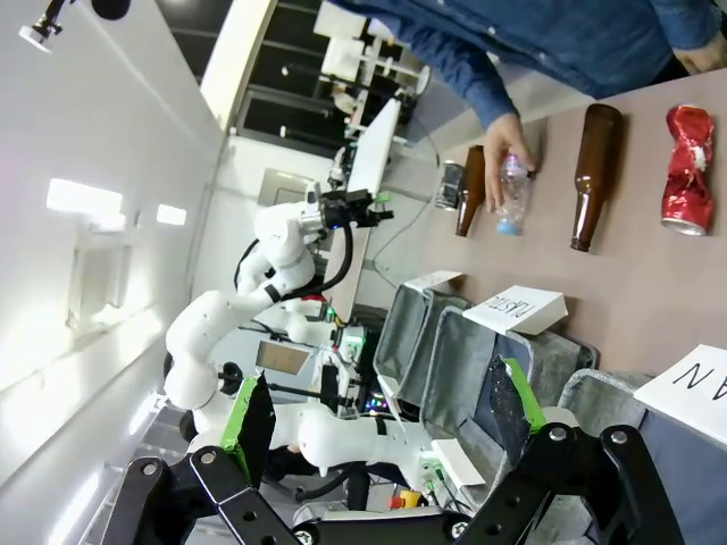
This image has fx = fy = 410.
The picture puts the basket at (x=601, y=395) at a depth of 34.5 centimetres.
From the viewpoint, the surface at (x=318, y=443) is farther than the red can at (x=690, y=185) by approximately 55.2 centimetres.
From the look of it, the surface at (x=496, y=122) is 61.5 centimetres from the camera.
From the lens, the surface at (x=27, y=421) is about 159.9 centimetres away.
Between the surface at (x=82, y=527) and the surface at (x=148, y=301), the one that lies farther from the camera is the surface at (x=148, y=301).
The surface at (x=379, y=350) lies at roughly 98.6 centimetres from the camera.
